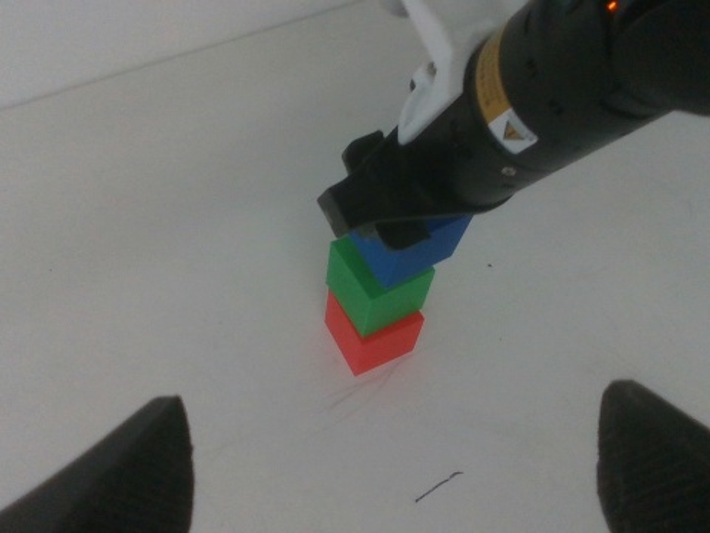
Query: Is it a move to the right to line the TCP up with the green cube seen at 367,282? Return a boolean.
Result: false
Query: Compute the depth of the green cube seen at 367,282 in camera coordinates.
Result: Somewhere near 42.8 centimetres.
